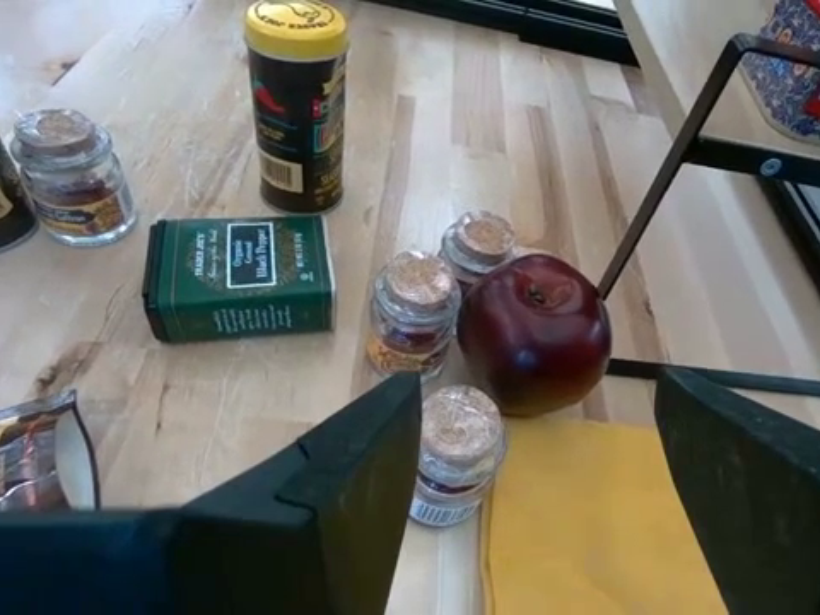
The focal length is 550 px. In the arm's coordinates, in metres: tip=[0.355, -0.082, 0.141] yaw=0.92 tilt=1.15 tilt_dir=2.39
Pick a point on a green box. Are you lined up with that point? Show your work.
Green box: at (240, 282)
Spot straight below the gripper: (427, 613)
Gap right in the image: about -0.102 m
Gap up in the image: about 0.119 m
Image right, in the arm's axes = (cos(yaw), sin(yaw)) = (cos(0.92), sin(0.92)) = (0.606, 0.796)
Image up, in the arm's axes = (-sin(yaw), cos(yaw)) = (-0.796, 0.606)
Move = gap right * image right + gap up * image up = -0.102 * (0.606, 0.796) + 0.119 * (-0.796, 0.606) = (-0.157, -0.009) m
Target = tip + move = (0.355, -0.082) + (-0.157, -0.009) = (0.198, -0.091) m
Length of the move = sqrt((-0.157)^2 + (-0.009)^2) = 0.157 m
Lined up (within 0.02 m)? 0.157 >= 0.02, so no
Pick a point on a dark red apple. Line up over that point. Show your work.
Dark red apple: at (532, 316)
Spot straight below the gripper: (427, 613)
Gap right in the image: about 0.024 m
Gap up in the image: about 0.092 m
Image right, in the arm's axes = (cos(yaw), sin(yaw)) = (cos(0.92), sin(0.92)) = (0.606, 0.796)
Image up, in the arm's axes = (-sin(yaw), cos(yaw)) = (-0.796, 0.606)
Move = gap right * image right + gap up * image up = 0.024 * (0.606, 0.796) + 0.092 * (-0.796, 0.606) = (-0.059, 0.075) m
Target = tip + move = (0.355, -0.082) + (-0.059, 0.075) = (0.296, -0.007) m
Length of the move = sqrt((-0.059)^2 + 0.075^2) = 0.095 m
Lined up before moving (within 0.02 m)? 0.095 >= 0.02, so no
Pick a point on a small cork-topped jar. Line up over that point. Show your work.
Small cork-topped jar: at (417, 298)
Spot straight below the gripper: (427, 613)
Gap right in the image: about -0.022 m
Gap up in the image: about 0.104 m
Image right, in the arm's axes = (cos(yaw), sin(yaw)) = (cos(0.92), sin(0.92)) = (0.606, 0.796)
Image up, in the arm's axes = (-sin(yaw), cos(yaw)) = (-0.796, 0.606)
Move = gap right * image right + gap up * image up = -0.022 * (0.606, 0.796) + 0.104 * (-0.796, 0.606) = (-0.096, 0.046) m
Target = tip + move = (0.355, -0.082) + (-0.096, 0.046) = (0.259, -0.036) m
Length of the move = sqrt((-0.096)^2 + 0.046^2) = 0.106 m
Lined up before moving (within 0.02 m)? 0.106 >= 0.02, so no
